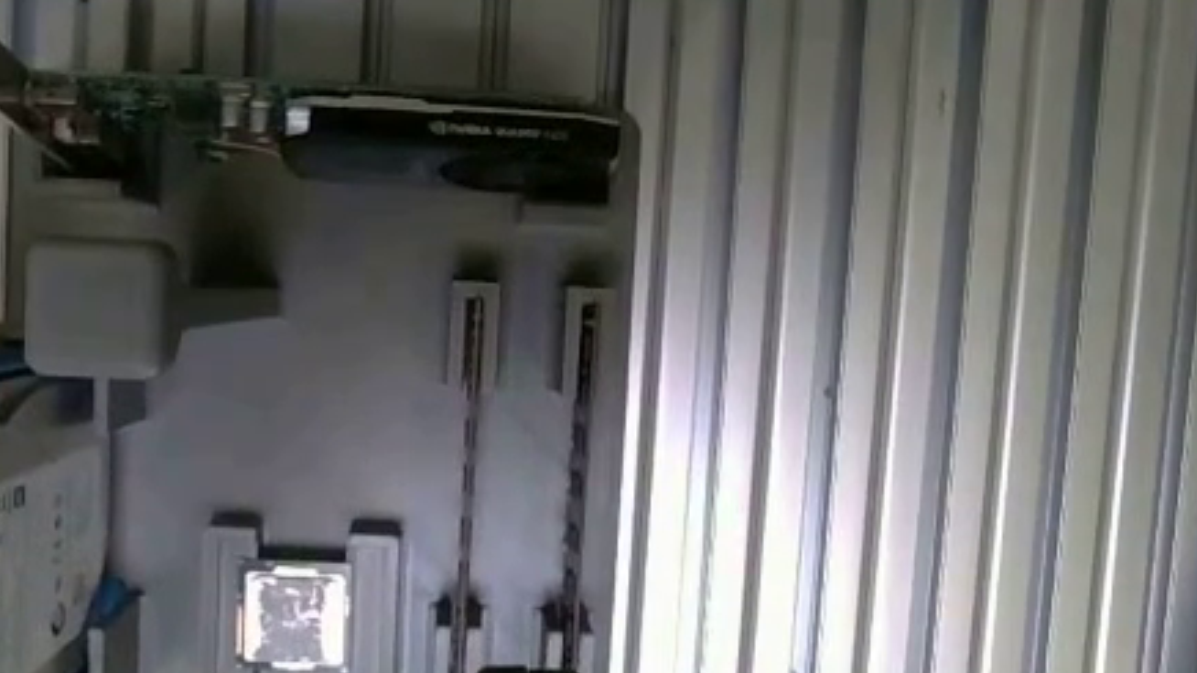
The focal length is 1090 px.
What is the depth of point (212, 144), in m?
0.312
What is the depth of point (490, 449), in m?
0.360
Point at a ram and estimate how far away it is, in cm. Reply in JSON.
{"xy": [468, 476], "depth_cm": 35.8}
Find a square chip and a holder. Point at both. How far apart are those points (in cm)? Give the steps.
Square chip: pixel (300, 613), depth ≈ 35.5 cm
Holder: pixel (317, 440), depth ≈ 36.0 cm
Difference in the image plane ≈ 5.6 cm
Depth difference = 36.0 − 35.5 = 0.5 cm
Total distance = √(difference in the image plane² + depth difference²) = √(5.6² + 0.5²) = 5.6 cm
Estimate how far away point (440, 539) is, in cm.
36.3
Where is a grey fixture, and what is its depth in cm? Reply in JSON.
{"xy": [341, 383], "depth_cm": 35.8}
